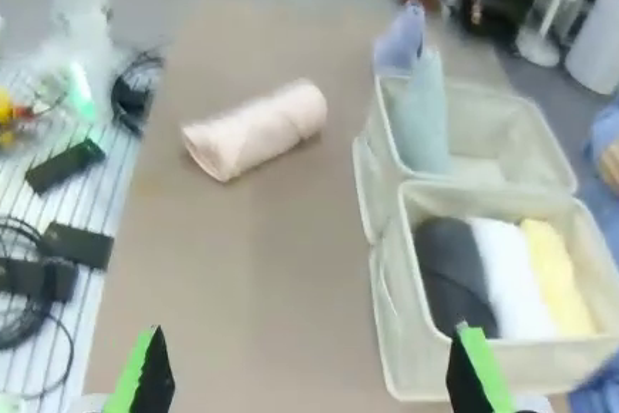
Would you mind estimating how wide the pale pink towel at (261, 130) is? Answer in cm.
approx. 9.1 centimeters
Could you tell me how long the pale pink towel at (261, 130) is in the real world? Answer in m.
approx. 0.219 meters
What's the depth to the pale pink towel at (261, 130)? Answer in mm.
approx. 733 millimeters
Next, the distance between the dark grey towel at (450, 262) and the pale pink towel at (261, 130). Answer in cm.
approx. 32.0 centimeters
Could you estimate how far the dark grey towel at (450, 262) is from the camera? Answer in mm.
approx. 614 millimeters
